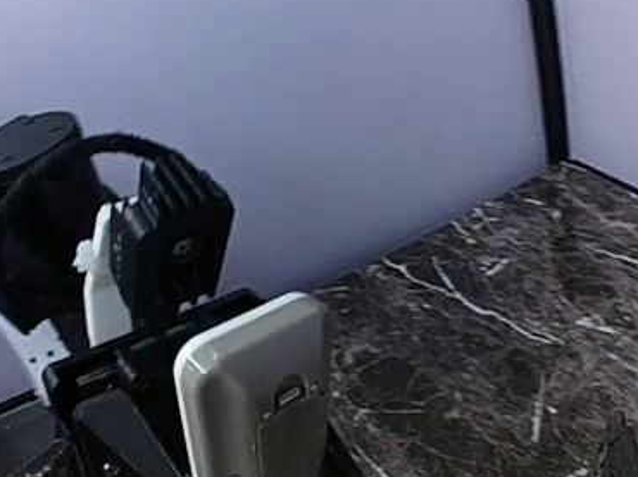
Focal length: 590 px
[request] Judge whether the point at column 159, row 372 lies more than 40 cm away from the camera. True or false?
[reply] false
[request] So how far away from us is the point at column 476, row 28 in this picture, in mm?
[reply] 794 mm
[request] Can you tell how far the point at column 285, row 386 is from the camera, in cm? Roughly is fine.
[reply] 16 cm
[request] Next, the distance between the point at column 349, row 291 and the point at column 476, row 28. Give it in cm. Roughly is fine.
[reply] 42 cm
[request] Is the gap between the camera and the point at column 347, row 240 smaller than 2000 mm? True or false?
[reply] true
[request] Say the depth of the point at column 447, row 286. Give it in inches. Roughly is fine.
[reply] 29 in
